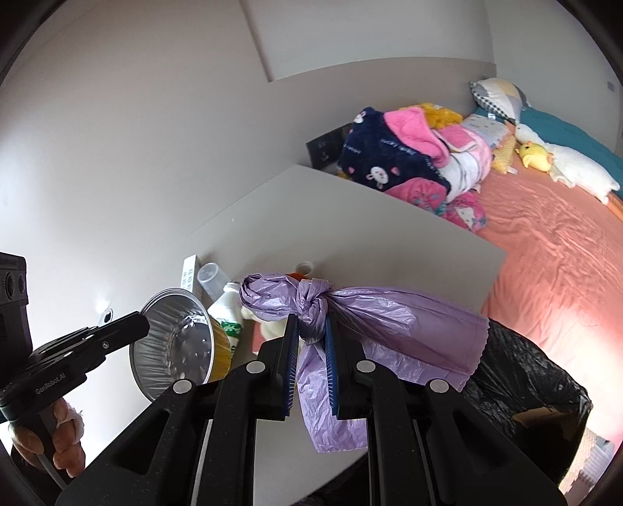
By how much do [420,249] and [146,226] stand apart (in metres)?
0.491

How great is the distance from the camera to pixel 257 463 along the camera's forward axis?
0.172 metres

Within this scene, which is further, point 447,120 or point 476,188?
point 476,188

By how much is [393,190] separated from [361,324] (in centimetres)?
41.8

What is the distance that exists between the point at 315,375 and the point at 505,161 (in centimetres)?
125.2

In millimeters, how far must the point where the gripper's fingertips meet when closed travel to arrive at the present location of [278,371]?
55

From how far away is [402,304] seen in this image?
112mm

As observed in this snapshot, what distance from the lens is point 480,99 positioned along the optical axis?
977mm

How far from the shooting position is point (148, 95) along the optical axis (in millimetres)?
267

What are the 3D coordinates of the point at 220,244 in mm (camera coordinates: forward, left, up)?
(415, 167, 33)

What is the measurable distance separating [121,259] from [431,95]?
4.043ft

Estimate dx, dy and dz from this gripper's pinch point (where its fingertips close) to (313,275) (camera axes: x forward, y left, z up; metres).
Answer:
(0.162, -0.001, 0.021)

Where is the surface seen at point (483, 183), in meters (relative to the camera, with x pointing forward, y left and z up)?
(0.742, -0.691, 0.319)

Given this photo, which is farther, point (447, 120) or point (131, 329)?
point (447, 120)

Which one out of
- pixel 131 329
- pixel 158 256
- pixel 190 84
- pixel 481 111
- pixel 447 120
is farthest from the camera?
pixel 481 111

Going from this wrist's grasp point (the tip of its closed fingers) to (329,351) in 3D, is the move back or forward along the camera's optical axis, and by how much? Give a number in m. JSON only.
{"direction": "back", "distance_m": 0.041}

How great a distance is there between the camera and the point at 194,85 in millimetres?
312

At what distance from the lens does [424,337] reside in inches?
4.09

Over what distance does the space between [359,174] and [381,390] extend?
0.546 m

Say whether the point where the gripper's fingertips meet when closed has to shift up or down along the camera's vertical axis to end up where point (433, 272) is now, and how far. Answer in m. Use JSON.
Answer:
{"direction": "up", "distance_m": 0.024}

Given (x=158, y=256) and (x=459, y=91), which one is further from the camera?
(x=459, y=91)

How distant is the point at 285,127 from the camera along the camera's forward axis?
0.486 meters

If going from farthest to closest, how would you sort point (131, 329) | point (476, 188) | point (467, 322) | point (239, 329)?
1. point (476, 188)
2. point (239, 329)
3. point (131, 329)
4. point (467, 322)

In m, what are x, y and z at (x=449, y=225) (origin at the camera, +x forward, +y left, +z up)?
(0.309, -0.203, 0.054)

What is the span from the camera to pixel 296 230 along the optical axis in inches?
15.15

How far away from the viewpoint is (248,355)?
25.6cm

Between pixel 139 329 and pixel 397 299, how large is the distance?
6.71 inches
